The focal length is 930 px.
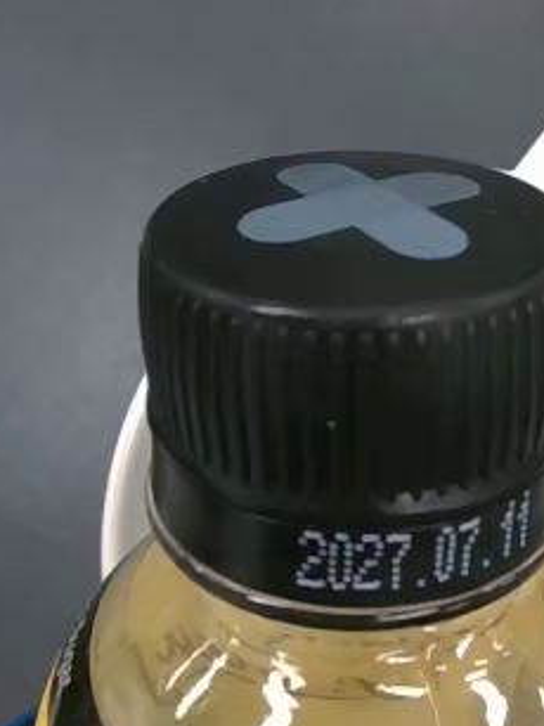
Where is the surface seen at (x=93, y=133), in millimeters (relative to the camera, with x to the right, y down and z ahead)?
(-251, -326, 1358)

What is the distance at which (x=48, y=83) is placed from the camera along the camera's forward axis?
1.382m

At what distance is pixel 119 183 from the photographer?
1.338 metres

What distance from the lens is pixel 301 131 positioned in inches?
51.85

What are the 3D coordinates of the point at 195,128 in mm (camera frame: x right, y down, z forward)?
(-106, -331, 1337)

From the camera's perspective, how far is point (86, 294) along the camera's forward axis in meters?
1.314

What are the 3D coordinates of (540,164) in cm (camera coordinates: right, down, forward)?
(14.6, -10.8, 49.7)

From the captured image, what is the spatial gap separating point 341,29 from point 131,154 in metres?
0.349

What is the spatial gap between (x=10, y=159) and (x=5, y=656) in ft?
2.243

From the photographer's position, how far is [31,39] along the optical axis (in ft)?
4.591

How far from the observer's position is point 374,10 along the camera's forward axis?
133.1cm

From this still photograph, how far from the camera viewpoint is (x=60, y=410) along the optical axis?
50.69 inches

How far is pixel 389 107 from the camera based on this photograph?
1303 mm

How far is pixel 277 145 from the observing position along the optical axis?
1319 mm

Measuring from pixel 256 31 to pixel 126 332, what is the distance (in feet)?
1.548

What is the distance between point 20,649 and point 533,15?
1114mm
